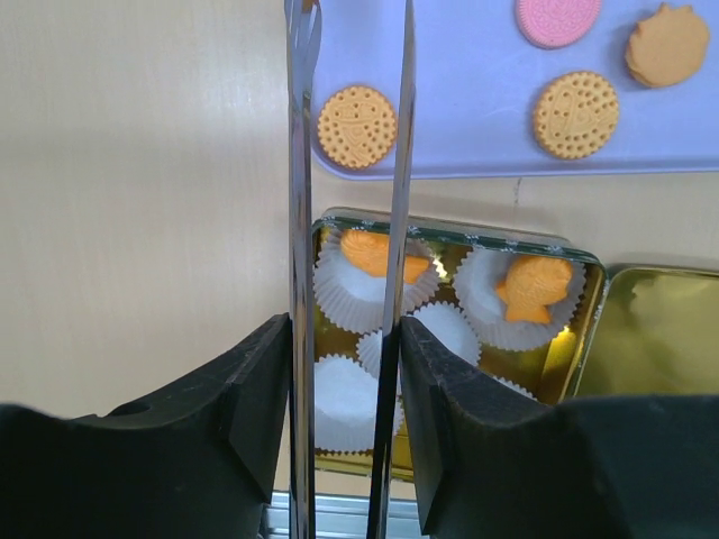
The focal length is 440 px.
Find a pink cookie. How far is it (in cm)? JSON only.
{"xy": [556, 17], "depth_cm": 24.0}
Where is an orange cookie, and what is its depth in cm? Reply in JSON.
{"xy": [357, 126], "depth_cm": 26.2}
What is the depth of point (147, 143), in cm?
28.8
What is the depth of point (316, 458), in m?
0.309
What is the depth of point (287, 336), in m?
0.141
